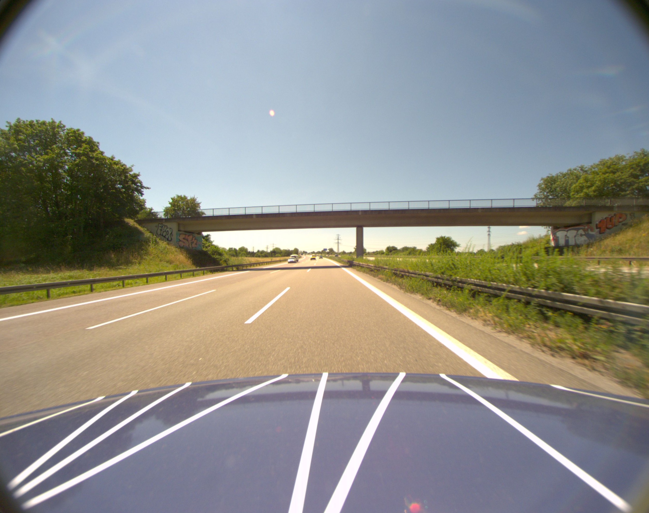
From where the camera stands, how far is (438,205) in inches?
1099

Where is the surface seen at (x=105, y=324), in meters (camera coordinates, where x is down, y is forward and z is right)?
(1.80, 6.29, -6.09)

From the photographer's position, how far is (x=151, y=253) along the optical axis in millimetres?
27826

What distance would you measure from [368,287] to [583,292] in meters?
7.71

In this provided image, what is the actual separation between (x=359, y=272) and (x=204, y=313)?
15.3 metres

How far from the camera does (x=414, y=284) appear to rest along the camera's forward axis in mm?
9333

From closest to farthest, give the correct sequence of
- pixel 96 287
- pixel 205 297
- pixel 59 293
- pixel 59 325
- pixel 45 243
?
pixel 59 325, pixel 205 297, pixel 59 293, pixel 96 287, pixel 45 243

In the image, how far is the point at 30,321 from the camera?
698cm

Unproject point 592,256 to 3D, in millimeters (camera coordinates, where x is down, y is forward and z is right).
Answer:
(-254, 23072, 27020)

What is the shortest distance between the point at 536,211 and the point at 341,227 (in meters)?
22.8

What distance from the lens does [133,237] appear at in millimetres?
29146

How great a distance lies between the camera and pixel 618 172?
1327 inches

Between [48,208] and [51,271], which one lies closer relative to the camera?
[51,271]

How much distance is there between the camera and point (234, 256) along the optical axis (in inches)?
1818

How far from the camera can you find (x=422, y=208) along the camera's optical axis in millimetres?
28000

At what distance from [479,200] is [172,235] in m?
40.9

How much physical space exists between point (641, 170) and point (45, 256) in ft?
245

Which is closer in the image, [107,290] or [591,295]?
[591,295]

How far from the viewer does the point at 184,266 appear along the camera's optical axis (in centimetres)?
2813

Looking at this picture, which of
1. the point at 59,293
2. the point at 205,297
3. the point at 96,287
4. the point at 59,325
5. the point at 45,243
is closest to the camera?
the point at 59,325

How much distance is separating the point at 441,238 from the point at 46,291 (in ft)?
190

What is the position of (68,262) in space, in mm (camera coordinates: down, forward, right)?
(307, 23604, -26643)

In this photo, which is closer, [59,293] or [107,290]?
[59,293]
